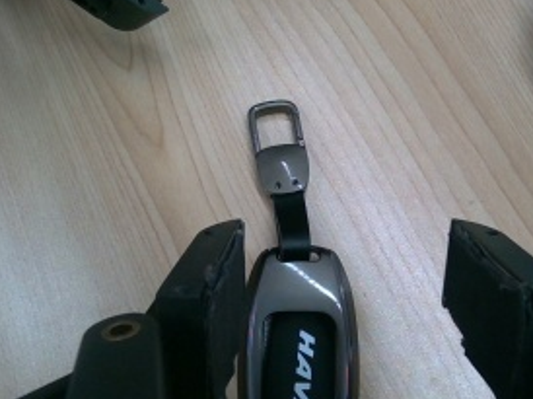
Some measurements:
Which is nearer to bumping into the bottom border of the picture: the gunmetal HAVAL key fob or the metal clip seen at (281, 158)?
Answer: the gunmetal HAVAL key fob
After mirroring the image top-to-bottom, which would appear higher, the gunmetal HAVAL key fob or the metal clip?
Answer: the gunmetal HAVAL key fob
